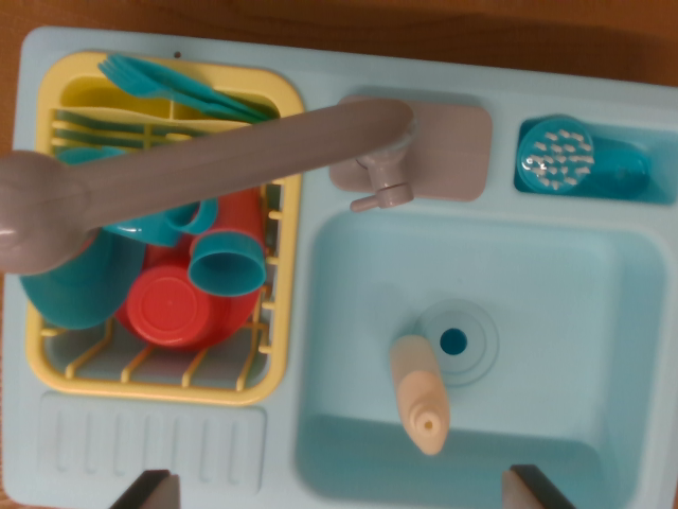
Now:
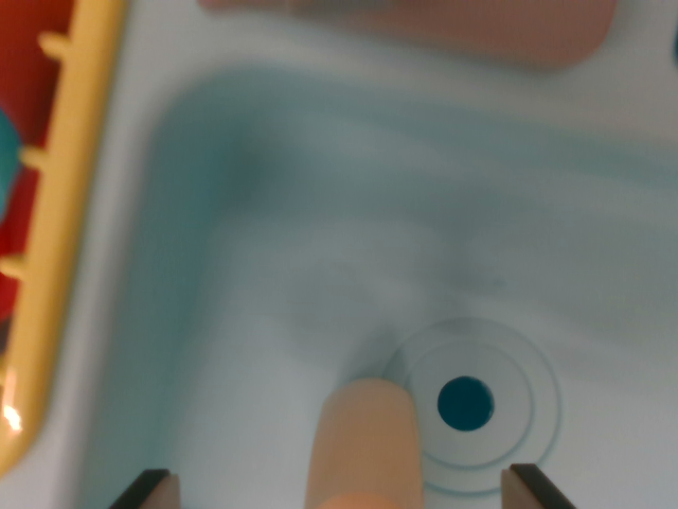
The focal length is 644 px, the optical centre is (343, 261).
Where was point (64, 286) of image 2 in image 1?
[291, 307]
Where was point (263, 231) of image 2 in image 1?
[346, 271]
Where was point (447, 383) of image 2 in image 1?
[444, 332]
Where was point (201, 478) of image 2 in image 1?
[330, 395]
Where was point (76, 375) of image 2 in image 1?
[297, 343]
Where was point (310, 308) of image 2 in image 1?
[373, 304]
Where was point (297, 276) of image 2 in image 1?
[365, 290]
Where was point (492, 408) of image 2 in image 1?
[466, 341]
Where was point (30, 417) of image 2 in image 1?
[283, 361]
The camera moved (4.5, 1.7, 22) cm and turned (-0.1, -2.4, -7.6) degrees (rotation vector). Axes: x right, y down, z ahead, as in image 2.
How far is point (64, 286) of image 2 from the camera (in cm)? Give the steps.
In image 1: (291, 307)
Lens distortion: small
Without the rotation = (291, 307) rotated by (0.1, 2.4, 7.6) degrees = (312, 300)
Disparity in x = 312 - 64 = 248 px
Pixels from centre = 312 - 343 = -31 px
Depth = (focal length * move right - pixels from centre * move ahead) / disparity = (644 * 4.5 - (-31) * 22) / 248 = (2898 - (-682)) / 248 = 3580 / 248 = 14.4 cm
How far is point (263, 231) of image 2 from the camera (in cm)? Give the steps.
In image 1: (346, 271)
Lens distortion: small
Without the rotation = (346, 271) rotated by (0.1, 2.4, 7.6) degrees = (372, 272)
Disparity in x = 372 - 263 = 109 px
Pixels from centre = 372 - 343 = 29 px
Depth = (focal length * move right - pixels from centre * move ahead) / disparity = (644 * 4.5 - 29 * 22) / 109 = (2898 - 638) / 109 = 2260 / 109 = 20.7 cm
